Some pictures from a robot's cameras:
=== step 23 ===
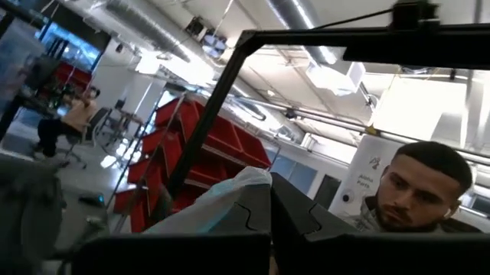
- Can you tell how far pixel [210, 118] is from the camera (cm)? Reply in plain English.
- Roughly 73cm from the viewpoint.
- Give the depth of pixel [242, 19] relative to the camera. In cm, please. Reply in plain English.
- Maybe 327cm.
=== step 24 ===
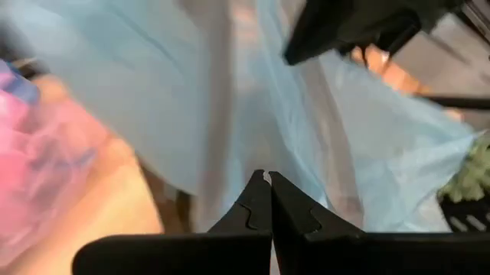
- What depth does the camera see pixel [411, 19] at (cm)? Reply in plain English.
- Its depth is about 11cm.
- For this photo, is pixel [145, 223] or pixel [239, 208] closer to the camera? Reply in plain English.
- Pixel [239, 208] is closer to the camera.
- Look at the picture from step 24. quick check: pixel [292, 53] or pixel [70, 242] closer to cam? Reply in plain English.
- pixel [292, 53]
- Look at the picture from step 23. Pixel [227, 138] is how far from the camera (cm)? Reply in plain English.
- Looks like 239cm.
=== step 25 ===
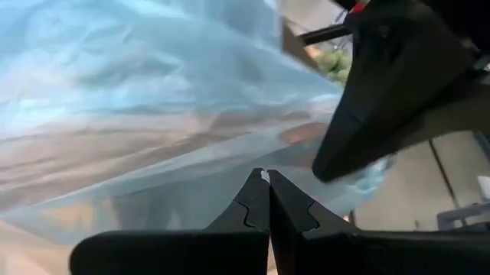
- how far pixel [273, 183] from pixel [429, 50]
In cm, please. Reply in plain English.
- Somewhere around 7cm.
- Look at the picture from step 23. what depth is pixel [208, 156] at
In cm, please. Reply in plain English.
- 225cm, roughly.
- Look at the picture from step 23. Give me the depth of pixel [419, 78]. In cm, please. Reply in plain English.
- Roughly 252cm.
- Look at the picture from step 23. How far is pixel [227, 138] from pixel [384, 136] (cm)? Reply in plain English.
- 163cm or so.
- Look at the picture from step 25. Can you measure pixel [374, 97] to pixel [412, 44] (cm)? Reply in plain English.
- 2cm
